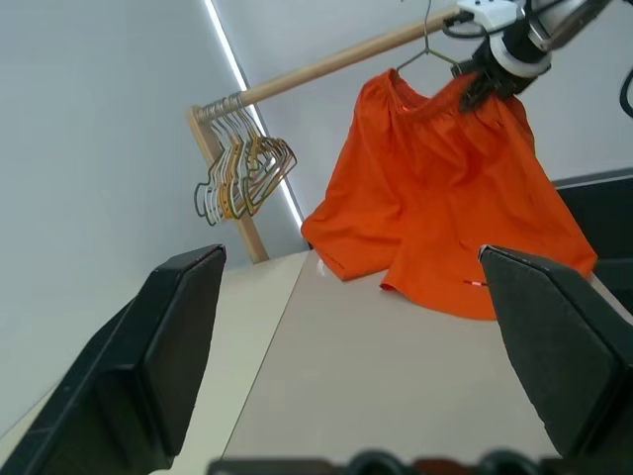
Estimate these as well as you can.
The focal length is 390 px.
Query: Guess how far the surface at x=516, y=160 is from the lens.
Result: 19.5 inches
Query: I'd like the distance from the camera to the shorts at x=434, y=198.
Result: 24.4 inches
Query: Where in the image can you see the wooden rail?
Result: x=326, y=64
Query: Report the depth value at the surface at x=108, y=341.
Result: 2.5 inches
